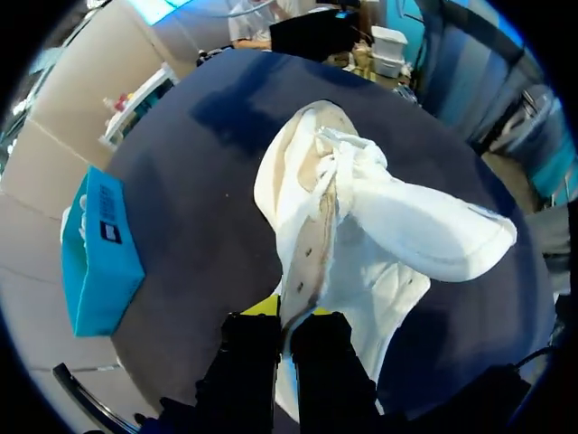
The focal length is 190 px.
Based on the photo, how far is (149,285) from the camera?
0.296 meters

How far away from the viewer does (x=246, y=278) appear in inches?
10.15

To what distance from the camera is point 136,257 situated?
315mm

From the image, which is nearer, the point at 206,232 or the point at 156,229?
the point at 206,232

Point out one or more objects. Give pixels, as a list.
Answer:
- blue box [100, 289]

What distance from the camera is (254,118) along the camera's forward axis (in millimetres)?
346

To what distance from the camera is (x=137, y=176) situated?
0.405 meters

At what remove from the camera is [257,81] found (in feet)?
1.291

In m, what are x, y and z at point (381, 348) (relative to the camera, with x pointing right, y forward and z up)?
(0.099, 0.151, -0.134)

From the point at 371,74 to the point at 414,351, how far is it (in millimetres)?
2104

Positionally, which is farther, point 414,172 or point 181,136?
point 181,136

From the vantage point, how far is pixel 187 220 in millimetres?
311

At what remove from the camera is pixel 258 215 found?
0.280 meters

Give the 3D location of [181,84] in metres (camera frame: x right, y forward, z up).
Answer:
(-0.433, 0.538, 0.556)

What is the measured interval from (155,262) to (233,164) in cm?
24.6

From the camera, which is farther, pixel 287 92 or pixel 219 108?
pixel 219 108

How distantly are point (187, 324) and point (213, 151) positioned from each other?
0.326m

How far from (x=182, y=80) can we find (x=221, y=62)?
0.193m
